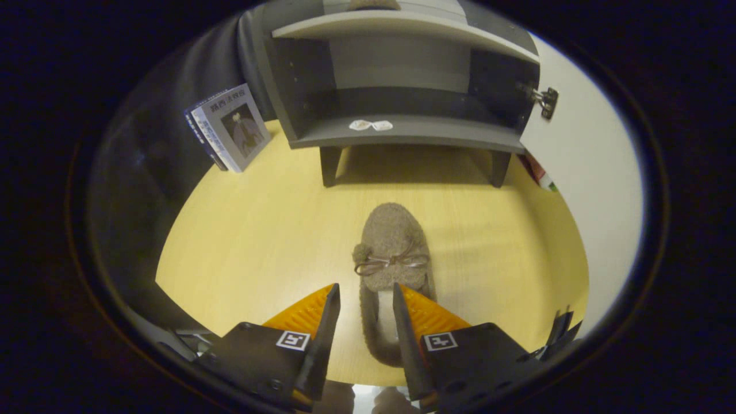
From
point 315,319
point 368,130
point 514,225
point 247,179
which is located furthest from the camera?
point 247,179

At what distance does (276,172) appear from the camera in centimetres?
36.0

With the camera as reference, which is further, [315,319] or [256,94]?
[256,94]

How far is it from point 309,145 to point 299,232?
0.15 meters

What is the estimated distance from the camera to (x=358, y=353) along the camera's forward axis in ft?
0.54

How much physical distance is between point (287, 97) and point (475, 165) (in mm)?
374

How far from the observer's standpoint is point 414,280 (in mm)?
172

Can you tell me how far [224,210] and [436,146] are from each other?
19.36 inches

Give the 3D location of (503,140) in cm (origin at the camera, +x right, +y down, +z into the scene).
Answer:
(19.3, -12.5, 20.8)

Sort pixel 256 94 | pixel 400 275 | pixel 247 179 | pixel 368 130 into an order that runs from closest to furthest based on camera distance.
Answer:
pixel 400 275 < pixel 368 130 < pixel 247 179 < pixel 256 94

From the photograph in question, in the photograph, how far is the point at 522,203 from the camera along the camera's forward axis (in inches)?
11.31

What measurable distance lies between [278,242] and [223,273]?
122 mm

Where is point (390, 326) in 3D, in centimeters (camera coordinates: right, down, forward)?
(2.0, 14.9, 18.1)

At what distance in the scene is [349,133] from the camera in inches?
8.47

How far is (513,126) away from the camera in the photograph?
236 mm

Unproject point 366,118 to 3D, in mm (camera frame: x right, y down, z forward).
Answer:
(-10, -164, 245)

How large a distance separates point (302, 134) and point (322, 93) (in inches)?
5.72

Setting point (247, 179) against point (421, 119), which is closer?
point (421, 119)

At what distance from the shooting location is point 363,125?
22.8cm

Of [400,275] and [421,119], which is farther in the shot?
[421,119]

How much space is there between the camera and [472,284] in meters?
0.22

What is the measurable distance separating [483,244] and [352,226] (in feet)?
0.66

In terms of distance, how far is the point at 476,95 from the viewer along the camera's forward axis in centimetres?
33.5
